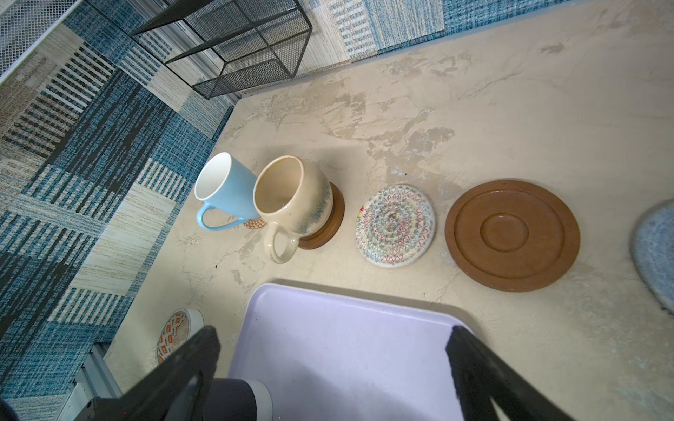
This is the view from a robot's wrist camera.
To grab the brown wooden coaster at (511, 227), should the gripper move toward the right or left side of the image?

right

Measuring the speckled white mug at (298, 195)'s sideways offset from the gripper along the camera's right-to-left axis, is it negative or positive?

positive

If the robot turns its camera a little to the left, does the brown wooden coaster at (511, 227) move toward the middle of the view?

no

